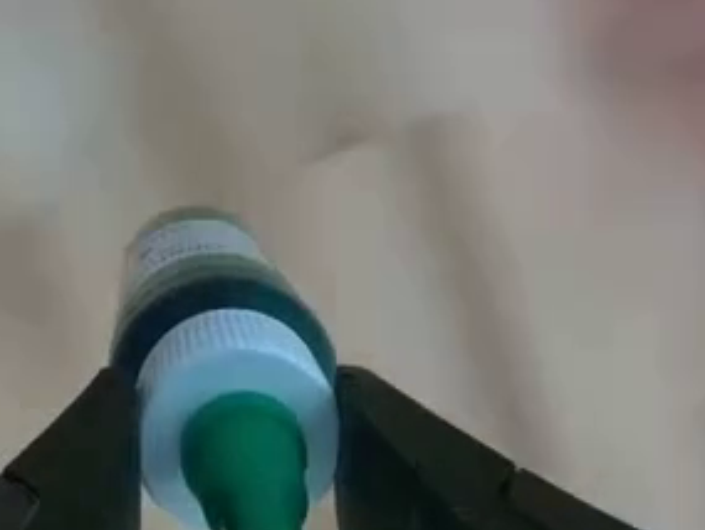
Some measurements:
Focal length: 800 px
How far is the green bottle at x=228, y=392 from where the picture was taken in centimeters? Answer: 9.6 centimetres
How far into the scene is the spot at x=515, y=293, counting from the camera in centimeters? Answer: 28.2 centimetres
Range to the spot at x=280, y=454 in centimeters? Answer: 9.1 centimetres
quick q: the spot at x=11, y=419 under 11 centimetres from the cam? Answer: nope
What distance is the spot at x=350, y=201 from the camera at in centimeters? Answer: 26.2 centimetres
